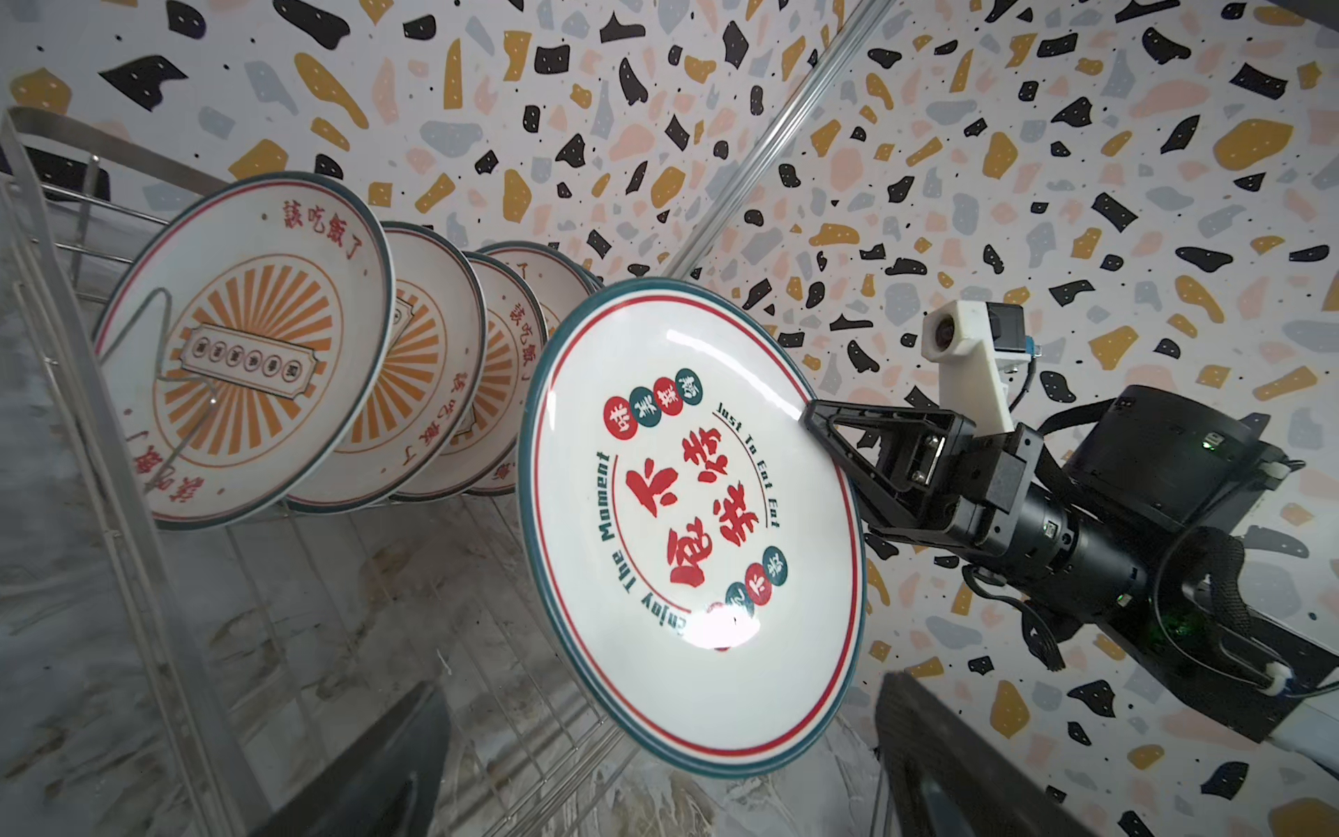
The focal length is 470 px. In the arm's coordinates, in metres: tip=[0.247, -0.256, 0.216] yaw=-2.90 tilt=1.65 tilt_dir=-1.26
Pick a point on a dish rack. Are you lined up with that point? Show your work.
Dish rack: at (286, 620)
Spot straight below the gripper: below the picture
Gap right in the picture: about -0.098 m
Gap up in the picture: about 0.140 m
Picture right, in the arm's axes = (cos(yaw), sin(yaw)) = (cos(-2.90), sin(-2.90)) = (-0.971, -0.239)
Picture up, in the arm's axes = (-sin(yaw), cos(yaw)) = (0.239, -0.971)
Move = gap right * picture right + gap up * picture up = -0.098 * (-0.971, -0.239) + 0.140 * (0.239, -0.971) = (0.129, -0.113) m
Goal = tip + move = (0.247, -0.256) + (0.129, -0.113) = (0.376, -0.369) m
Distance to move = sqrt(0.129^2 + (-0.113)^2) = 0.171 m
Lined up (within 0.02 m)? 0.171 >= 0.02, so no
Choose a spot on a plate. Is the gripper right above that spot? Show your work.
Plate: at (690, 521)
Spot straight below the gripper: below the picture
Gap right in the picture: about 0.027 m
Gap up in the picture: about 0.113 m
Picture right, in the arm's axes = (cos(yaw), sin(yaw)) = (cos(-2.90), sin(-2.90)) = (-0.971, -0.239)
Picture up, in the arm's axes = (-sin(yaw), cos(yaw)) = (0.239, -0.971)
Move = gap right * picture right + gap up * picture up = 0.027 * (-0.971, -0.239) + 0.113 * (0.239, -0.971) = (0.001, -0.116) m
Goal = tip + move = (0.247, -0.256) + (0.001, -0.116) = (0.248, -0.372) m
Distance to move = sqrt(0.001^2 + (-0.116)^2) = 0.116 m
Lined up (within 0.02 m)? 0.116 >= 0.02, so no
